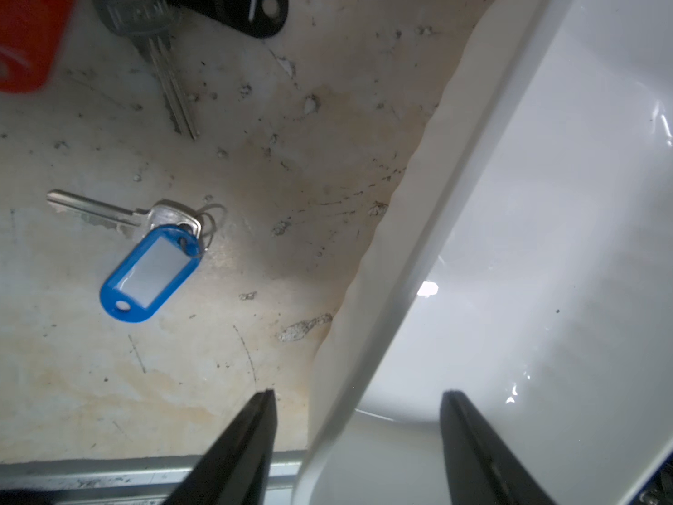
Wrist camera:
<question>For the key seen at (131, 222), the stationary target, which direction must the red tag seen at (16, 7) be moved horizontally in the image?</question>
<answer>right</answer>
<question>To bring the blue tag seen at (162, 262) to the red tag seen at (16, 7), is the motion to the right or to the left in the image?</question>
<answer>left</answer>
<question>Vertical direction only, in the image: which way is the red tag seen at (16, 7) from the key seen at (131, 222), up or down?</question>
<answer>up</answer>
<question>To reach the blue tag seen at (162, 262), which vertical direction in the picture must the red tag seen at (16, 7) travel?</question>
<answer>down</answer>
